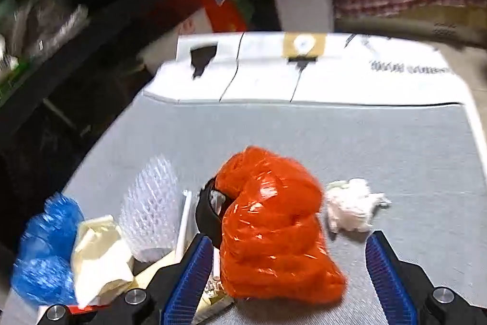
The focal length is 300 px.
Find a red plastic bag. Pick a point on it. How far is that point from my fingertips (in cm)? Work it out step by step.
Where the fingertips would meet: pixel (290, 248), depth ~ 12.9 cm
Red plastic bag: pixel (273, 253), depth ~ 14.4 cm
Forward = object depth - fingertip depth = 14.4 - 12.9 = 1.5 cm
Right of the fingertips ~ -0.8 cm
Down from the fingertips ~ 0.7 cm
Distance = sqrt(forward**2 + right**2 + down**2) = sqrt(1.5**2 + (-0.8)**2 + 0.7**2) = 1.8 cm
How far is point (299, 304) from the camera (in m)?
0.191
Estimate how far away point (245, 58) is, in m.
0.401
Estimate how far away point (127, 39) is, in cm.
51.2
